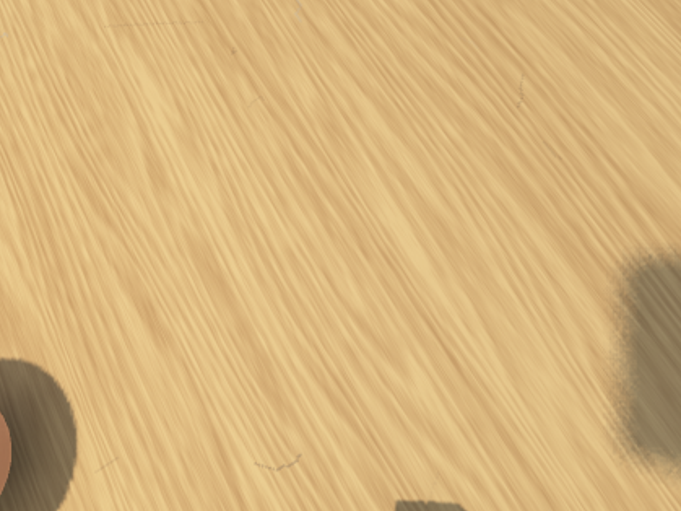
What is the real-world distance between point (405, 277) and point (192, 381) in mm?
69

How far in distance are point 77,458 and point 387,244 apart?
0.363 feet

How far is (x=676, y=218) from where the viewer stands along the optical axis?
0.369ft

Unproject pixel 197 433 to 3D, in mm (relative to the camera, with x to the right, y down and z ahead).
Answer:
(-40, 51, 134)

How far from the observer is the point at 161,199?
159mm

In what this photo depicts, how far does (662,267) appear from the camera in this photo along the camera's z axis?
110 millimetres

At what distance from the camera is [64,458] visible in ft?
0.47

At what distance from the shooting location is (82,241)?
0.16 meters

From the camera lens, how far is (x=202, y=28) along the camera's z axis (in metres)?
0.17

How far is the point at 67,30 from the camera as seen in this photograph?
0.19 m

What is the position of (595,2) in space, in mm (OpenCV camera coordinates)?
(77, -76, 136)

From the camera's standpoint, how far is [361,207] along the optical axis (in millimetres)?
139

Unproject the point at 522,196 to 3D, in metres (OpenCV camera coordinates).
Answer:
(0.052, -0.017, 0.126)

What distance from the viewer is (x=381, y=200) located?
0.14 metres

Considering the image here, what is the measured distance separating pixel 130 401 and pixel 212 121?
0.299 ft
